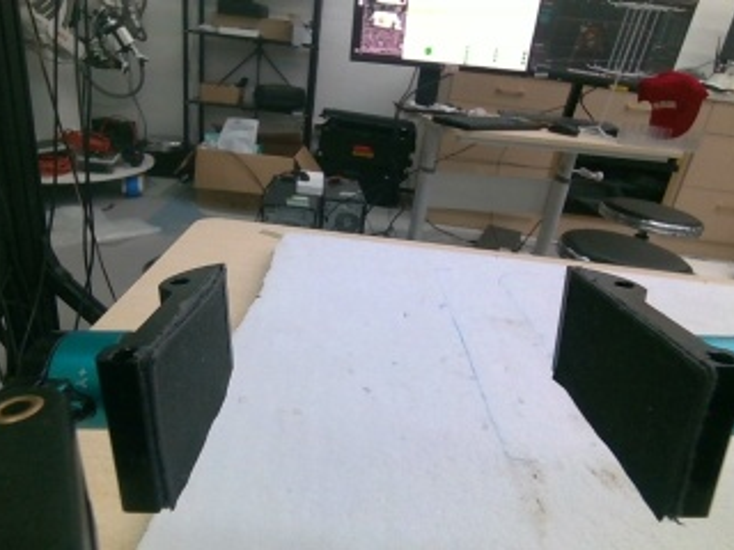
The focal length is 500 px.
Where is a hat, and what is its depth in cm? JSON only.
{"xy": [675, 92], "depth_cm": 155.6}
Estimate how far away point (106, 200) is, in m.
2.60
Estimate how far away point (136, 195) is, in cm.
271.3
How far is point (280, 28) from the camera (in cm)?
281.6
